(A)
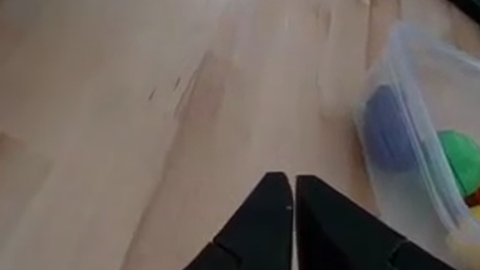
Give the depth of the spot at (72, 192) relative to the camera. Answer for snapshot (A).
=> 0.245 metres
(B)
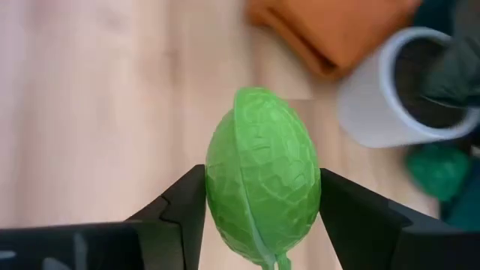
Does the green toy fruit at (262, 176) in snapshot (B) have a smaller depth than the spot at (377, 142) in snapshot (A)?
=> yep
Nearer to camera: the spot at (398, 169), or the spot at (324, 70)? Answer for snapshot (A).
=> the spot at (398, 169)
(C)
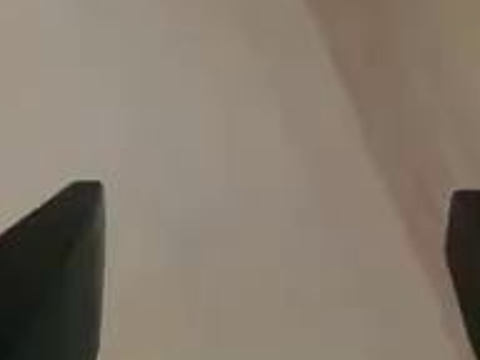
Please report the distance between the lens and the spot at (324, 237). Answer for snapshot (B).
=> 0.232 metres
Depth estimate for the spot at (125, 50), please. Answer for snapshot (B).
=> 0.230 metres
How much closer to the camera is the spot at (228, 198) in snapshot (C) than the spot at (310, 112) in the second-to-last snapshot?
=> 0.047 metres
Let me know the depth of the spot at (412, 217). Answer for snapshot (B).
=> 0.064 metres
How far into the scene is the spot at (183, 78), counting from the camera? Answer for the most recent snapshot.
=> 0.208 metres
